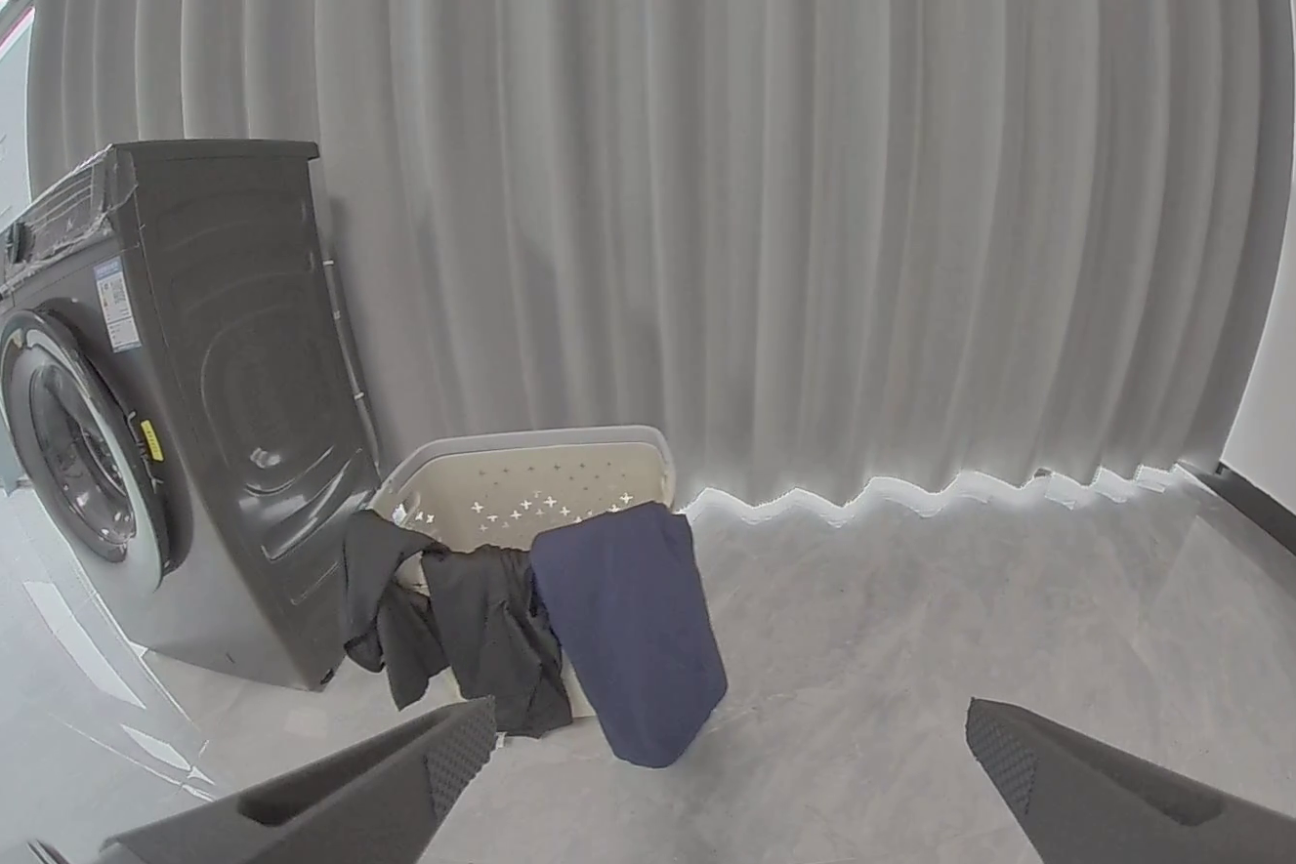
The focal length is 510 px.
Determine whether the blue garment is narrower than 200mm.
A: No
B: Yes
B: Yes
